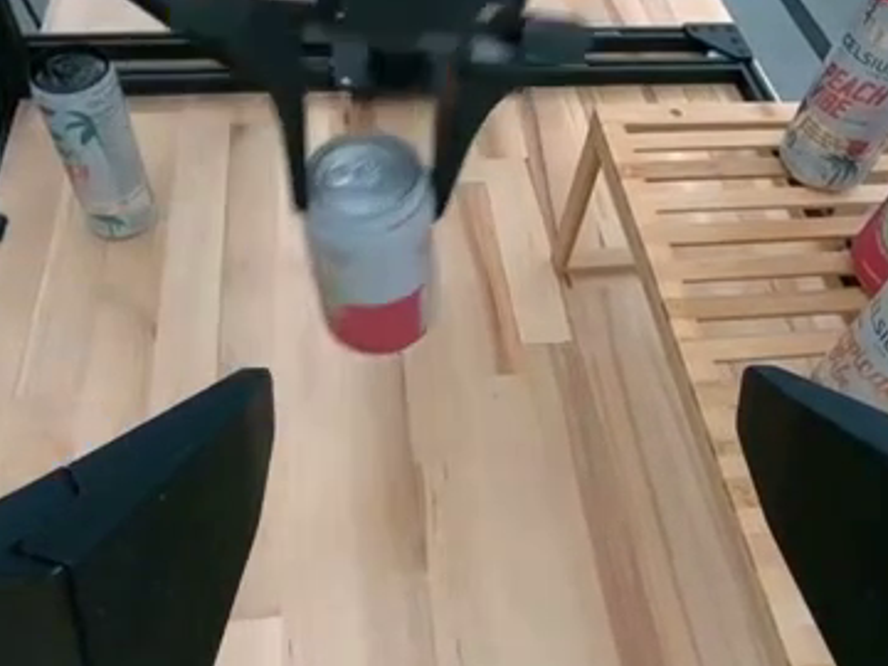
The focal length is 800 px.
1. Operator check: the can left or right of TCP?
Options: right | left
left
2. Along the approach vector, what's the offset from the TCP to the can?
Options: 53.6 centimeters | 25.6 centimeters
25.6 centimeters
